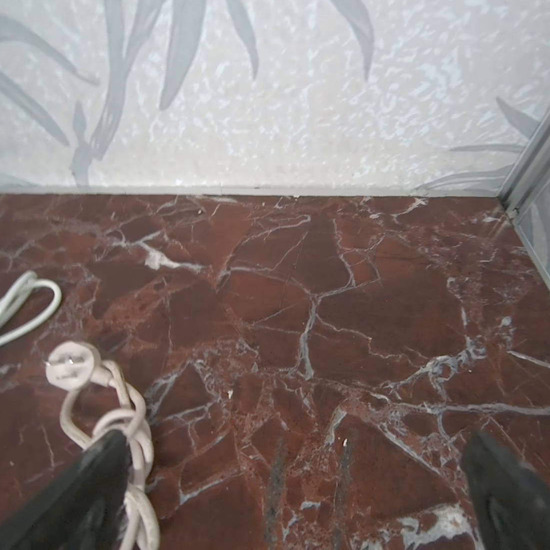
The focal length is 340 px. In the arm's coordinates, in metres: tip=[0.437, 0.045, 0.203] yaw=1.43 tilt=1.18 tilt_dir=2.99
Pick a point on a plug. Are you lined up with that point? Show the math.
Plug: pixel (72, 361)
Going straight down, the gripper lands at: (284, 517)
Gap right in the image ≈ -0.169 m
Gap up in the image ≈ 0.092 m
Image right, in the arm's axes = (cos(yaw), sin(yaw)) = (cos(1.43), sin(1.43)) = (0.140, 0.990)
Image up, in the arm's axes = (-sin(yaw), cos(yaw)) = (-0.990, 0.140)
Move = gap right × image right + gap up × image up = -0.169 × (0.140, 0.990) + 0.092 × (-0.990, 0.140) = (-0.115, -0.154) m
Target = tip + move = (0.437, 0.045) + (-0.115, -0.154) = (0.322, -0.109) m
Length of the move = √((-0.115)² + (-0.154)²) = 0.192 m
Lined up (within 0.02 m)? 0.192 ≥ 0.02, so no
